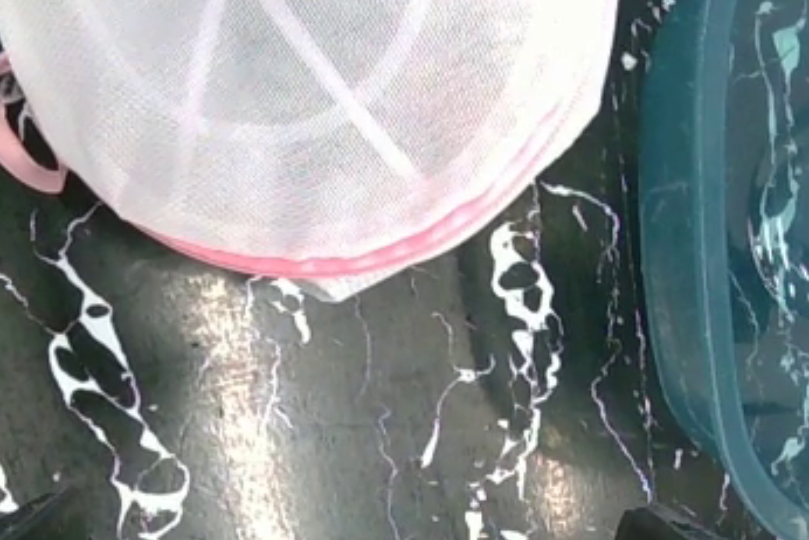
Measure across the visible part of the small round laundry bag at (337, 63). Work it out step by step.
Real size ≈ 15.4 cm
Endpoints: (8, 63), (606, 63)
Size in the image = 606 − 8 = 598 px
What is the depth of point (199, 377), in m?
0.317
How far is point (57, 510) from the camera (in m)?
0.135
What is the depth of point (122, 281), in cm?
30.4
